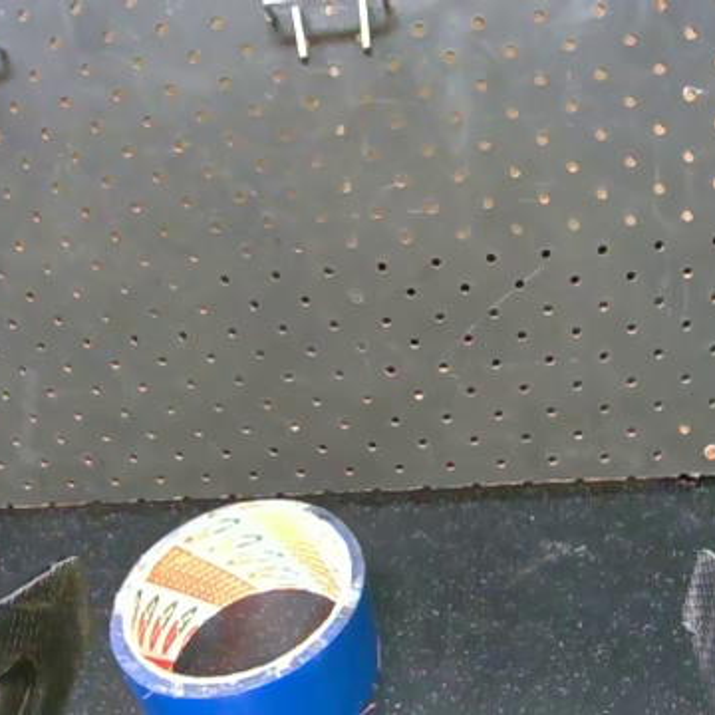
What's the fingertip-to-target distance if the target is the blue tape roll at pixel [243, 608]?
212 mm
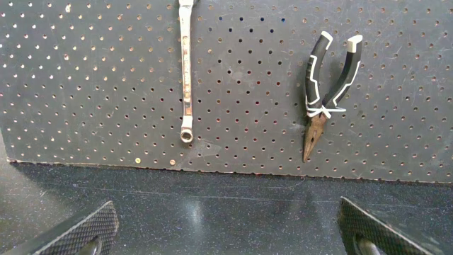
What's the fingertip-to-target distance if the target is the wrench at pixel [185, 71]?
231 mm
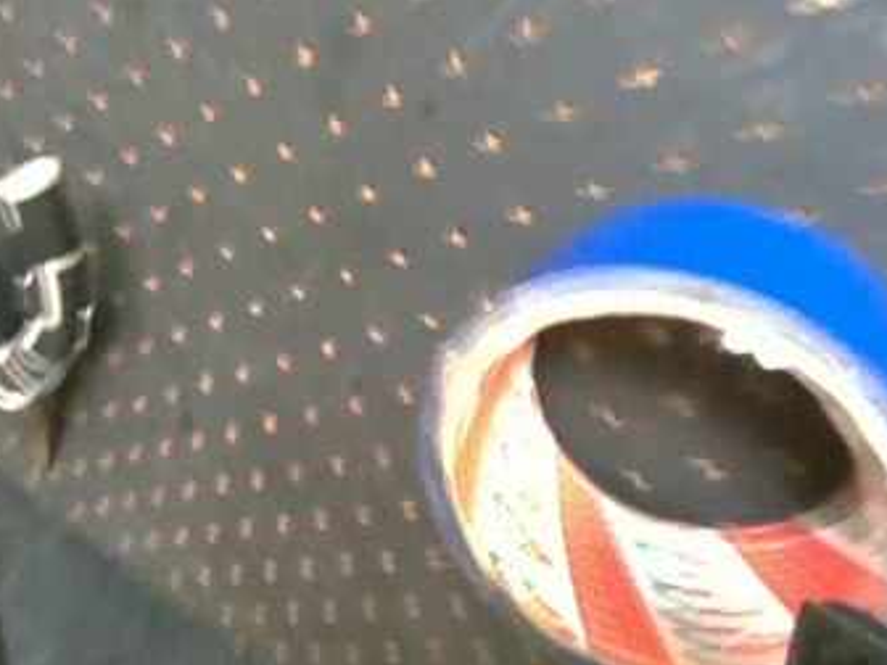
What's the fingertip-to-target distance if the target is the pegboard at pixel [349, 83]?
136 mm
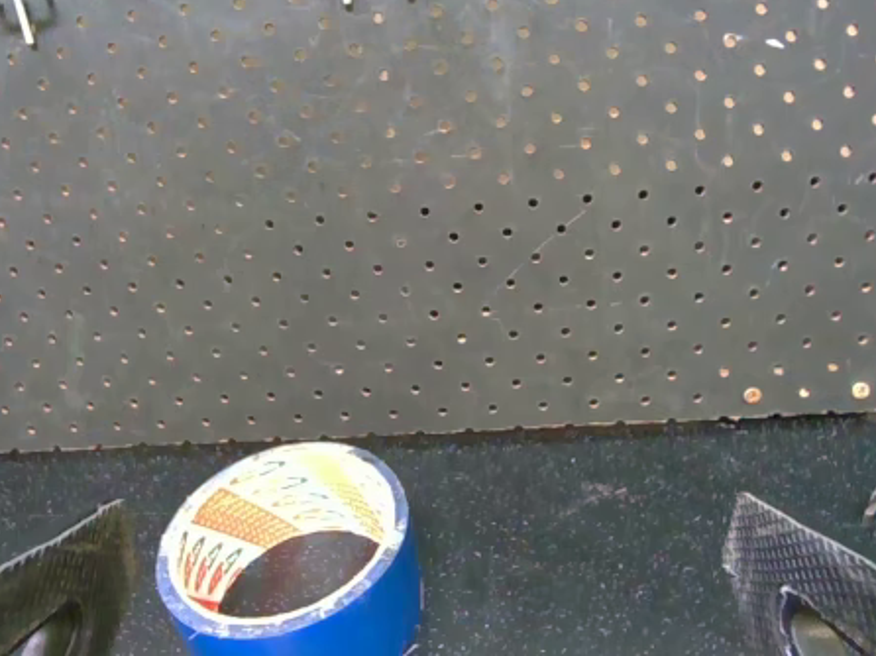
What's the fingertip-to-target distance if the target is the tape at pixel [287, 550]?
212 mm
